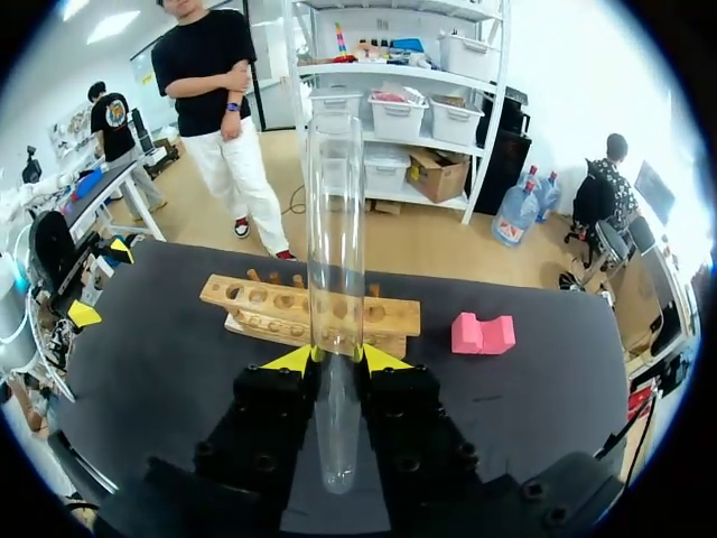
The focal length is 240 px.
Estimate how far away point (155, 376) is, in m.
0.238
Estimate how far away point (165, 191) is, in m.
2.191
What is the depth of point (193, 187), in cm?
213.2
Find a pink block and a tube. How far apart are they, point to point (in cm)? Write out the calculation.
Pink block: pixel (466, 335), depth ~ 24.6 cm
Tube: pixel (334, 195), depth ~ 10.6 cm
Difference in the image plane ~ 19.2 cm
Depth difference = 24.6 - 10.6 = 14.0 cm
Distance = sqrt(difference in the image plane**2 + depth difference**2) = sqrt(19.2**2 + 14.0**2) = 23.8 cm
